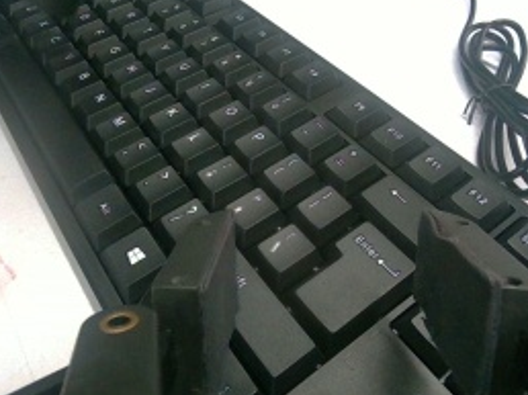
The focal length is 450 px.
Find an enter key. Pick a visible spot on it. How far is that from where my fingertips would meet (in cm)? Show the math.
Where the fingertips would meet: at (323, 246), depth ≈ 11.2 cm
Enter key: at (353, 291), depth ≈ 12.6 cm
Forward = object depth - fingertip depth = 12.6 - 11.2 = 1.4 cm
Right of the fingertips ≈ 1.0 cm
Down from the fingertips ≈ 1.4 cm
Distance = sqrt(forward^2 + right^2 + down^2) = sqrt(1.4^2 + 1.0^2 + 1.4^2) = 2.2 cm
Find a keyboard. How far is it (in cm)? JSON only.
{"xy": [181, 115], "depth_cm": 17.4}
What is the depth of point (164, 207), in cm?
15.0
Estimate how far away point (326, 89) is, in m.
0.182
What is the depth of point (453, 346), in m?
0.082
